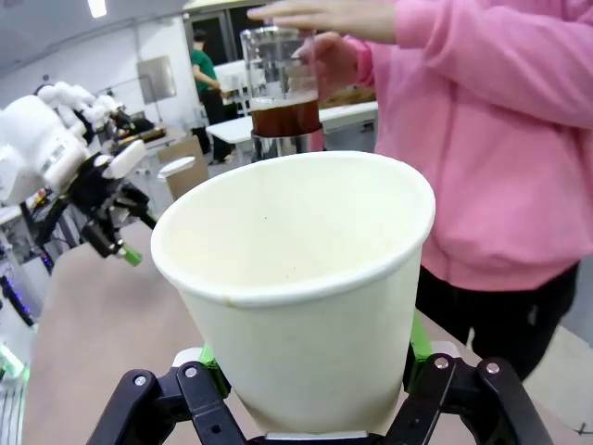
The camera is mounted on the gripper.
Which is at less depth: the spot at (515, 67) or the spot at (234, 53)?
[a] the spot at (234, 53)
[b] the spot at (515, 67)
Answer: [b] the spot at (515, 67)
Which one is more distant from the lens: the spot at (166, 302) or the spot at (136, 340)?
[a] the spot at (166, 302)
[b] the spot at (136, 340)
Answer: [a] the spot at (166, 302)
Depth estimate for the spot at (60, 41), please.
[a] 159.3 in
[b] 407.3 in
[c] 99.6 in
[d] 254.7 in
Answer: [a] 159.3 in
I'd like the distance from the camera to the spot at (511, 69).
[a] 9.6 in
[b] 19.4 in
Answer: [a] 9.6 in
